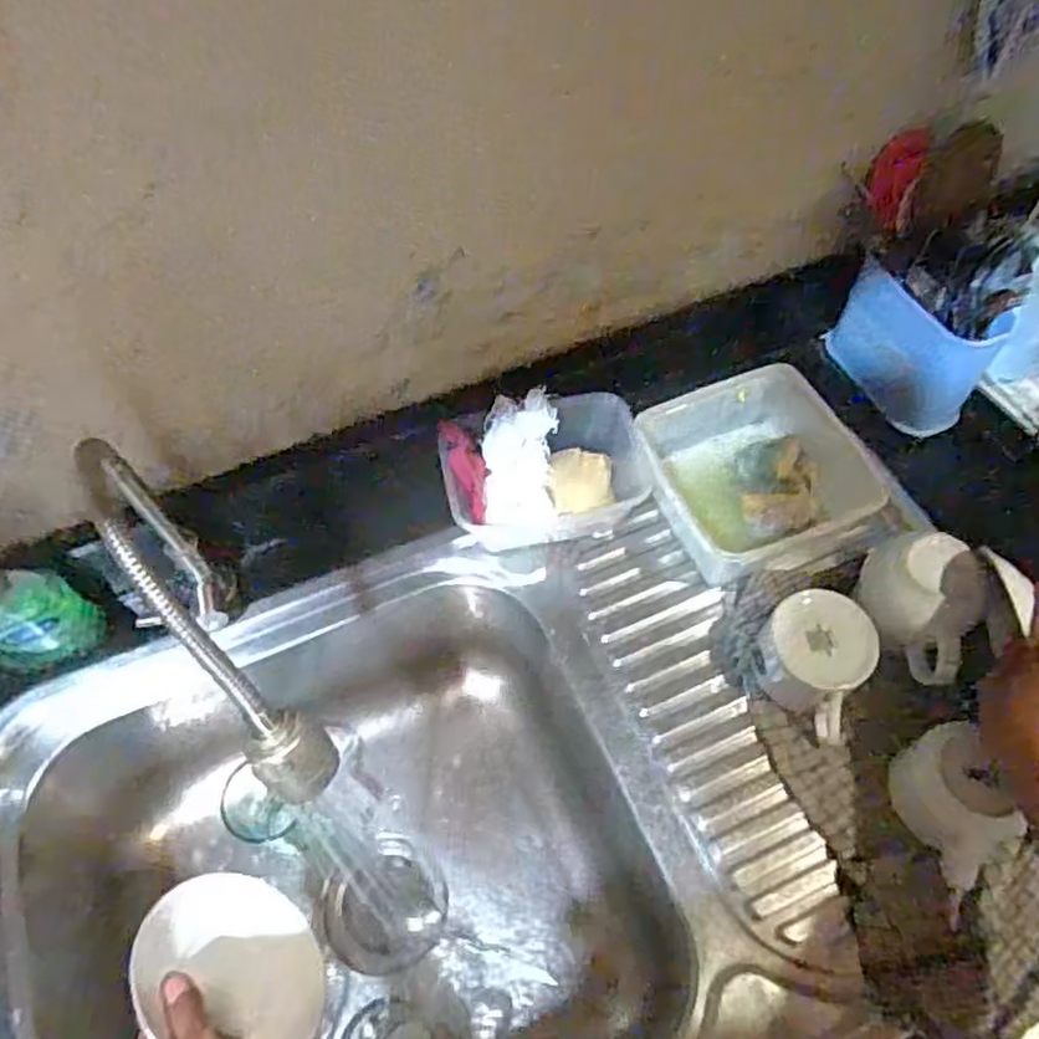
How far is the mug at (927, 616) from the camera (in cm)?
62.6
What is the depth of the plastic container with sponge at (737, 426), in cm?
72.2
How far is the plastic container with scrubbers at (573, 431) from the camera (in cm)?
73.4
